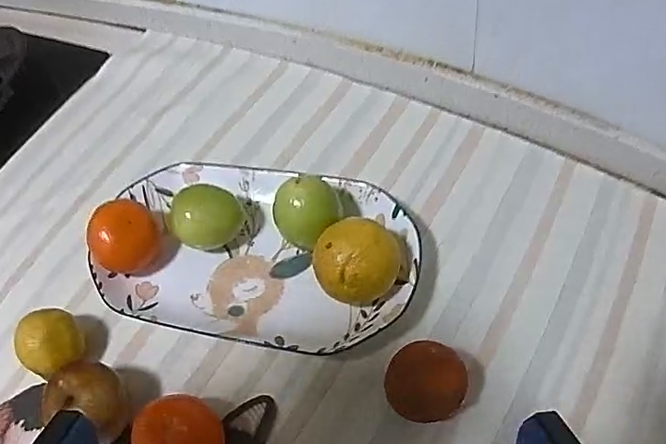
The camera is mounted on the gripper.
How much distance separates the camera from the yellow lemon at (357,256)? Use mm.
389 mm.
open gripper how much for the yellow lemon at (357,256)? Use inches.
2.4 in or so.
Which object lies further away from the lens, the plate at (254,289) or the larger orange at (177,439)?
The plate.
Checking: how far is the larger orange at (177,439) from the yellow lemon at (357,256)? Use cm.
About 17.1 cm apart.
